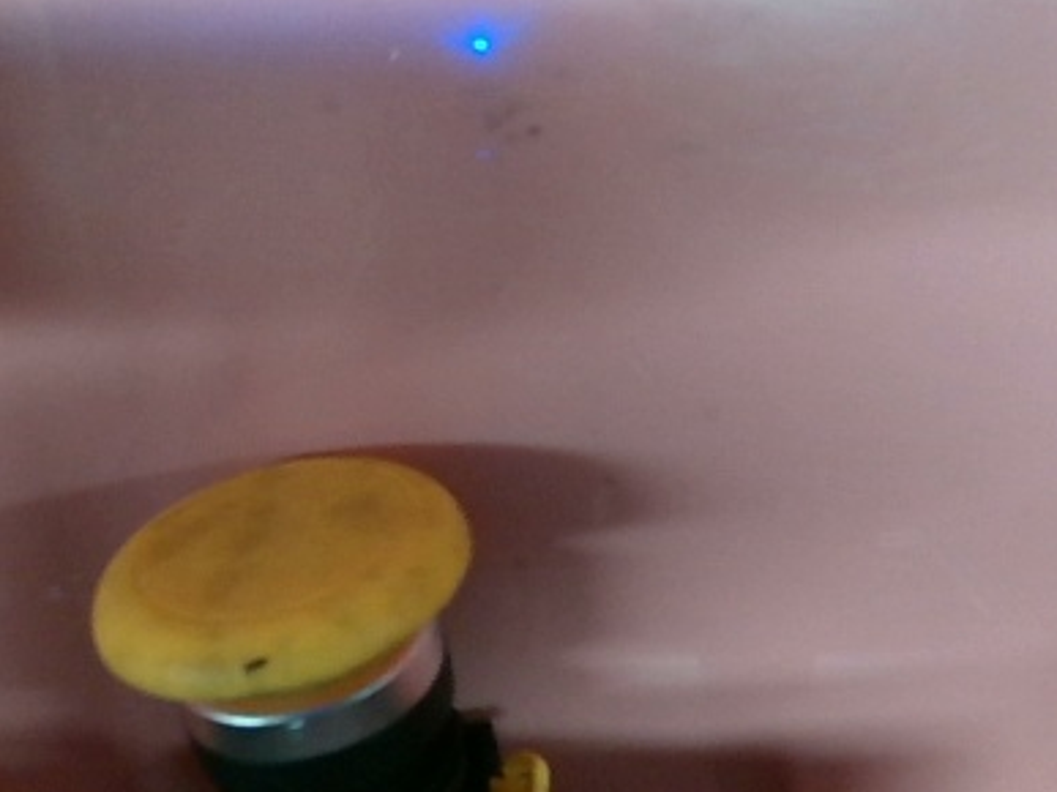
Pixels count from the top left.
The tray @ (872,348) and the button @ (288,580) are 70 mm apart.
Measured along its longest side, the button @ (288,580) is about 42 mm.
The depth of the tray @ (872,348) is 121 mm.
